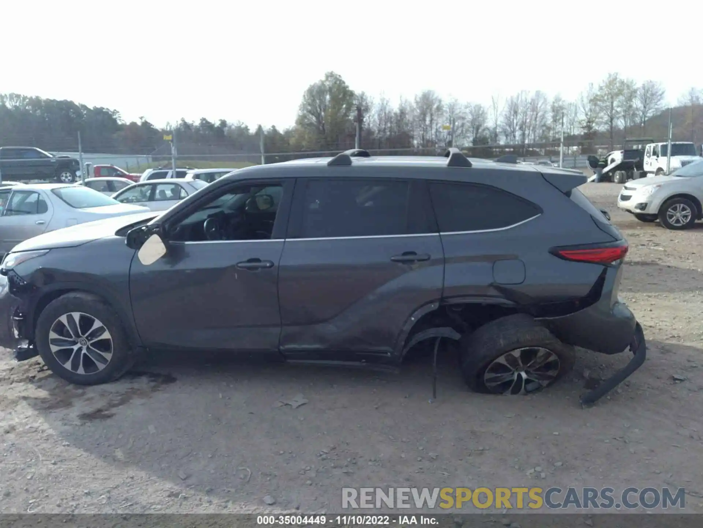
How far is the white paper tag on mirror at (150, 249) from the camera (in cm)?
464.8
